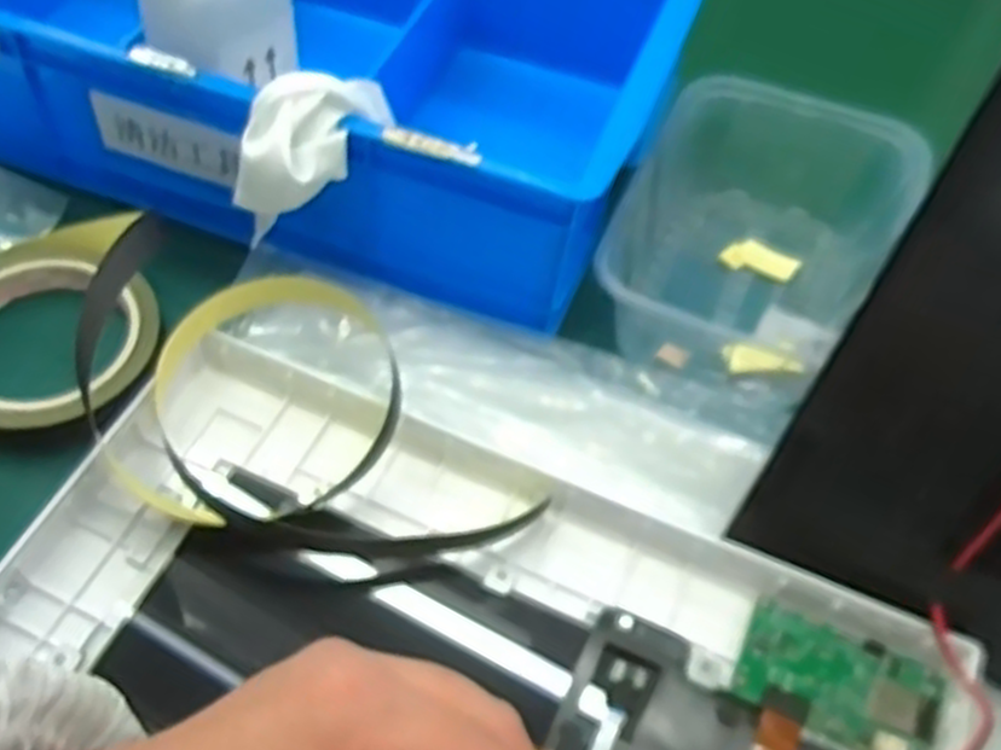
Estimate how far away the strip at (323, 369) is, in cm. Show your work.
Opposite edges: (78, 337), (546, 506)
Actual size ≈ 17.9 cm
Apparent size = sqrt((546 - 78)^2 + (506 - 337)^2) = 498 px
Focal length ≈ 930 px
Depth = focal length * actual size / apparent size = 930 * 17.9 / 498 = 33.4 cm
